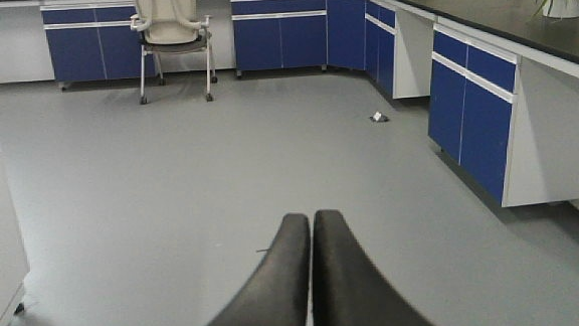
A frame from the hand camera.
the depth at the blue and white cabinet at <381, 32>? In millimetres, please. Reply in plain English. Estimated at 3437 millimetres.
